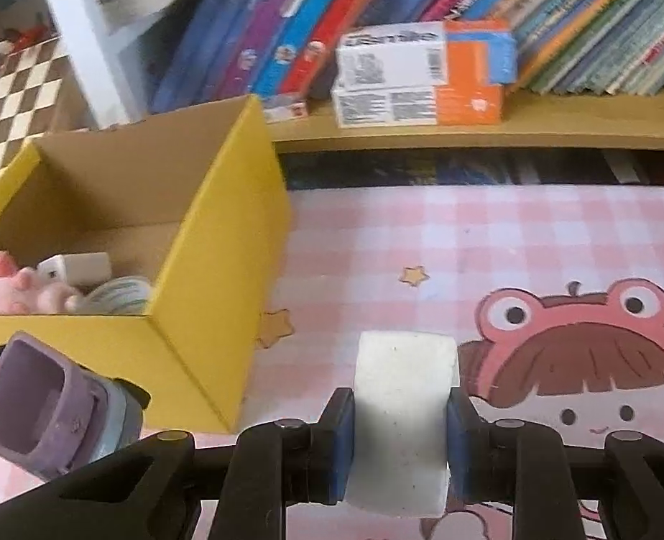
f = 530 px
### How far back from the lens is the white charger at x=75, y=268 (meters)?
0.398

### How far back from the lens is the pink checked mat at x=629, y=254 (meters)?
0.358

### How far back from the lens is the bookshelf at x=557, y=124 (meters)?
0.424

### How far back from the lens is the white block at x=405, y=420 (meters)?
0.135

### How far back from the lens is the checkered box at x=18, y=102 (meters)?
0.486

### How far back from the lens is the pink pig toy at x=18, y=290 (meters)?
0.349

